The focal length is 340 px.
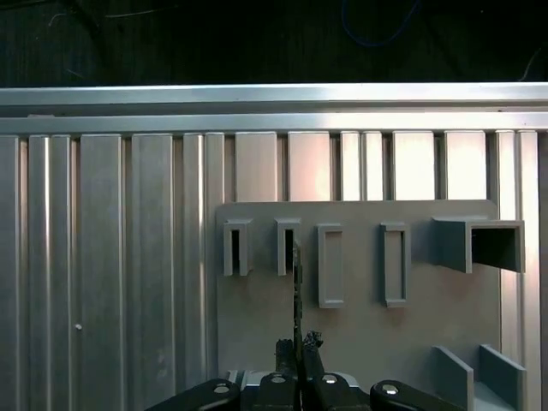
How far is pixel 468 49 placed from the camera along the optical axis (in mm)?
1011

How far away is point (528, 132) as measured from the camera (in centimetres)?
25.5

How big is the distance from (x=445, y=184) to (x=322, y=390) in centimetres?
20.0

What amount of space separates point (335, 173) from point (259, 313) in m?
0.118

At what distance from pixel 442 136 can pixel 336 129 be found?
0.266 ft

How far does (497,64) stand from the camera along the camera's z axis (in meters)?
1.010

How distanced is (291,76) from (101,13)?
61.5 cm

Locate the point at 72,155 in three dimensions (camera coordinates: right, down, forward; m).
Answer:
(-0.153, -0.042, 0.257)

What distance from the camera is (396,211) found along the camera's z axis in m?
0.248

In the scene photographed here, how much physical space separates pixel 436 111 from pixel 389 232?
0.101m

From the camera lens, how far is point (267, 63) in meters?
1.015

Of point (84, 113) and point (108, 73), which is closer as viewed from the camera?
point (84, 113)

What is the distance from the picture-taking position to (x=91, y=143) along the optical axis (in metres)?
0.254

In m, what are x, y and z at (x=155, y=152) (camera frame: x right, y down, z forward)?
(-0.088, -0.043, 0.254)

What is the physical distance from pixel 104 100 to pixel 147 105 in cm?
3.3

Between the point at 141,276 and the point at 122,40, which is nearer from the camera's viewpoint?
the point at 141,276

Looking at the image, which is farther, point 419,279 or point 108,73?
point 108,73

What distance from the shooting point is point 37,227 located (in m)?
0.253

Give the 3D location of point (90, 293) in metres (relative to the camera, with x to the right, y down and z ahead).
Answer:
(-0.137, 0.063, 0.254)

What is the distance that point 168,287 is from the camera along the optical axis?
0.254 m

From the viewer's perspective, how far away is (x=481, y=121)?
0.833 ft
